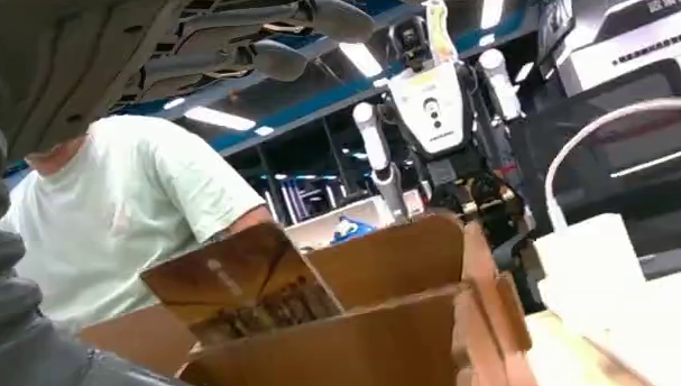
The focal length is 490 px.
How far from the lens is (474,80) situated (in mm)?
2291

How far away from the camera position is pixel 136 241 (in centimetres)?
91.8

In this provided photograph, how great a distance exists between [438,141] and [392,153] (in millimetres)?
287

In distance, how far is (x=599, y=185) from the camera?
133.2 centimetres

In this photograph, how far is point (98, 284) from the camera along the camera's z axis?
3.006 ft

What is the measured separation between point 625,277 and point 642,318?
2.9 centimetres

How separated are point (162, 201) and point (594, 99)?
118.3cm

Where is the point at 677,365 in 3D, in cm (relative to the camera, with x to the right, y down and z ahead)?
(17.7, 9.1, 23.9)

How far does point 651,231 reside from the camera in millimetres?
1230

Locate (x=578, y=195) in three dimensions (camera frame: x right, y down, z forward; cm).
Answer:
(69.6, 0.8, 137.2)

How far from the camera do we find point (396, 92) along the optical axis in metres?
2.302

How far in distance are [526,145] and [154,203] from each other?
3.626ft

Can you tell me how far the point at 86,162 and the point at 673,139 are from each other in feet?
4.494

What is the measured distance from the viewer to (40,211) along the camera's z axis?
3.127 feet

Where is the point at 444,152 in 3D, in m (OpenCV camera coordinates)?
(0.482, -0.187, 2.209)

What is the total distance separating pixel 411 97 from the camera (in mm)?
2270

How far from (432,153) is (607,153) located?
958mm

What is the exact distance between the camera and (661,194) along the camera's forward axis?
121.4 centimetres
